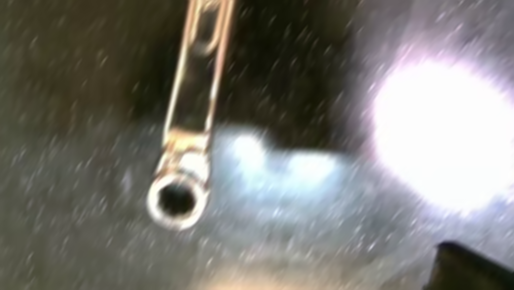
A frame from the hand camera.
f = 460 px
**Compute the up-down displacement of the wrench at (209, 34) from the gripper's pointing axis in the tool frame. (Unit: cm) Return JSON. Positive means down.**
{"down_cm": -3.7}

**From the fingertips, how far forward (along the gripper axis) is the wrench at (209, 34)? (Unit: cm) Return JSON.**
{"answer_cm": 4.8}

